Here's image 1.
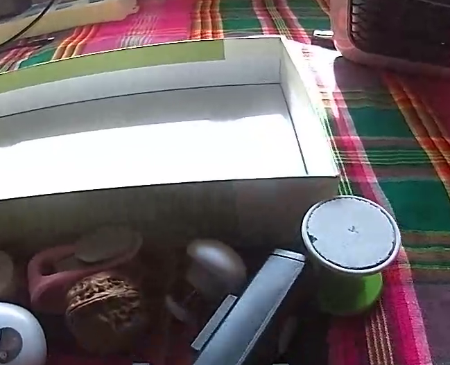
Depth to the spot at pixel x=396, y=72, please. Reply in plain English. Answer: Its depth is about 30.3 centimetres.
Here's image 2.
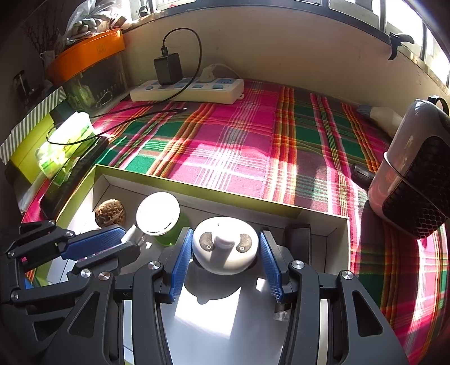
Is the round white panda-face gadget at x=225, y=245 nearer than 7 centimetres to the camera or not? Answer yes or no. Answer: no
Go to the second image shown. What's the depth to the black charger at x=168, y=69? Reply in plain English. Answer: Maybe 26.9 centimetres.
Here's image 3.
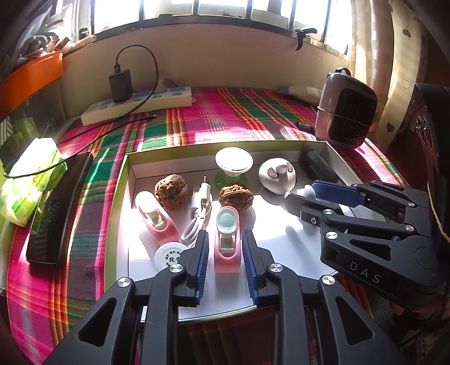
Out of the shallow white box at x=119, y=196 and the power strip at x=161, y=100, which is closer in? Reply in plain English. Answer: The shallow white box is in front.
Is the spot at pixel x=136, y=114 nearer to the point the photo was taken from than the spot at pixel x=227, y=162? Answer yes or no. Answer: no
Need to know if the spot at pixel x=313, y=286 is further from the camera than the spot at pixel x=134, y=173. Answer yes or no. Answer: no
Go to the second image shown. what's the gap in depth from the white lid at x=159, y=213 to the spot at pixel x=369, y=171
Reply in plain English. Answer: The spot at pixel x=369, y=171 is 4.2 centimetres farther back.
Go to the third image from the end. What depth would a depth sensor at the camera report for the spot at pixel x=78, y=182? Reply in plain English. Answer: 21.5 centimetres from the camera.
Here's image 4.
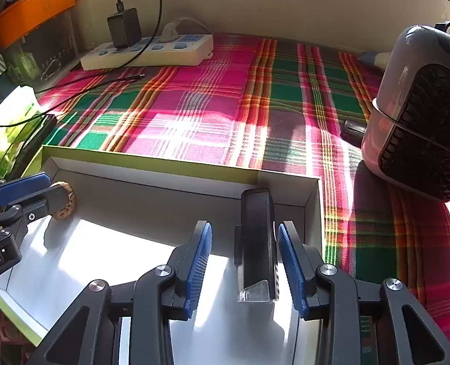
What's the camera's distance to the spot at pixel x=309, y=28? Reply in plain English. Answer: 31.2 centimetres, roughly.
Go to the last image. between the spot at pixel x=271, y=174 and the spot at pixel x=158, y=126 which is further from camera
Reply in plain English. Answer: The spot at pixel x=158, y=126 is deeper.
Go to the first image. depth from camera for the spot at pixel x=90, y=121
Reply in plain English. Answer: 26.2 centimetres.
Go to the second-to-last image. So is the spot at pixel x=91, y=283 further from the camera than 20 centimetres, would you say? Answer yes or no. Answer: no
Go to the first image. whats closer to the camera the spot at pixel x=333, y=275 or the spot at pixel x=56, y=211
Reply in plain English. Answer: It's the spot at pixel x=333, y=275.
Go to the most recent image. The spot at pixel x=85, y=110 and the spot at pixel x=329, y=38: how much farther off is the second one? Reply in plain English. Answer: Approximately 6.6 centimetres.
